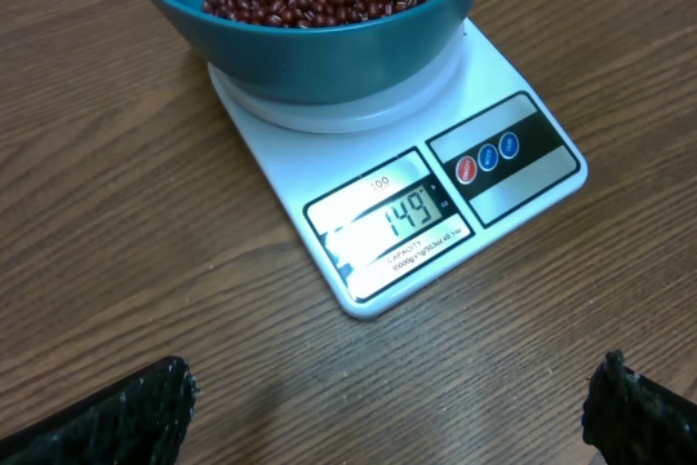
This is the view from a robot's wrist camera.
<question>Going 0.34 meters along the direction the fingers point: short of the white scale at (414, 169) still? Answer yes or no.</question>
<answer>No</answer>
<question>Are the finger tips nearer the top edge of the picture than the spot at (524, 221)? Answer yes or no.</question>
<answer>No</answer>
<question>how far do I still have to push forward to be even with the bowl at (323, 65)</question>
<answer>10.0 centimeters</answer>
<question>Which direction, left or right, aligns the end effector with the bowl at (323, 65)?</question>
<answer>Left</answer>
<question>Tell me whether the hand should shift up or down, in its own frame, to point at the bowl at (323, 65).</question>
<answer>Up</answer>
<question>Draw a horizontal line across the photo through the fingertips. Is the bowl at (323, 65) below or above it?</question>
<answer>Above</answer>
